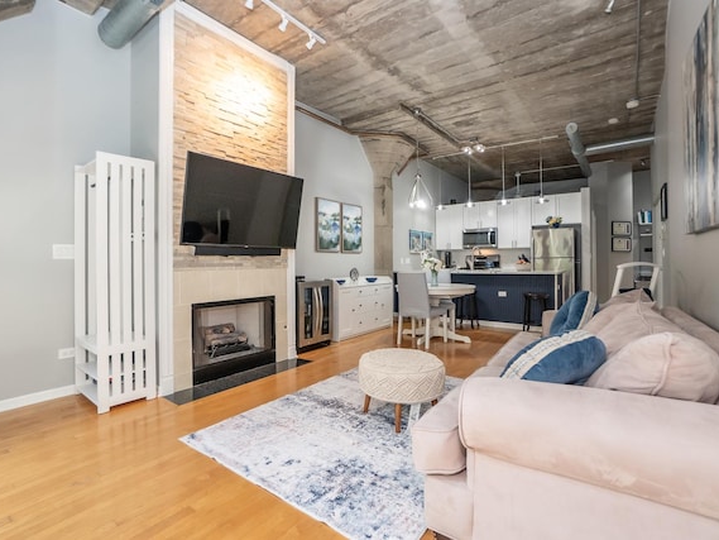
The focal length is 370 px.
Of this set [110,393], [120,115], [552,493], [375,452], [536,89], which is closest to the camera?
[552,493]

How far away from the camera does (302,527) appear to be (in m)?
1.55

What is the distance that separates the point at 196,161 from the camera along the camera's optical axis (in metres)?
3.06

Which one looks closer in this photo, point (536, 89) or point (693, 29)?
point (693, 29)

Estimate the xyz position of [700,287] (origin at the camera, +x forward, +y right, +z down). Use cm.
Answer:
(224, 199, 10)

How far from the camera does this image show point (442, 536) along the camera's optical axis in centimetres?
139

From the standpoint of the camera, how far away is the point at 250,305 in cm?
396

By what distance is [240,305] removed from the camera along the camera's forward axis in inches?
152

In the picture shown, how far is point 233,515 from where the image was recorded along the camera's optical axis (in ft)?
5.31

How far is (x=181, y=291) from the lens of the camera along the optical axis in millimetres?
3143

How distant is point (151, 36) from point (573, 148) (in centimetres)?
590

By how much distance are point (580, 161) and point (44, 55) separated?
24.2ft

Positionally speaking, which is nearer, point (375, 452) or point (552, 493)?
point (552, 493)

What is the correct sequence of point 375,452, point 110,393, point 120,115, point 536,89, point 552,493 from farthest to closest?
point 536,89 → point 120,115 → point 110,393 → point 375,452 → point 552,493

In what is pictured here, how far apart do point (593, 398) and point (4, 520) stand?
2.38m

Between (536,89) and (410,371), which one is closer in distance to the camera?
(410,371)

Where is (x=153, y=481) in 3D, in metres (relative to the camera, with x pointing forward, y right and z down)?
(1.85, -1.05, 1.07)

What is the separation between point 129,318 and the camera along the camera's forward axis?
2.84 meters

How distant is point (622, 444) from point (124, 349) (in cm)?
308

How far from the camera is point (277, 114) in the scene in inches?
156

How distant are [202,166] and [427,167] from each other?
5820 millimetres

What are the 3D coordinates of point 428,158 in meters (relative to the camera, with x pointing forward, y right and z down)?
(7.68, 1.42, -2.29)

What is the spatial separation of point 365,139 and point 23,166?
4.54 m
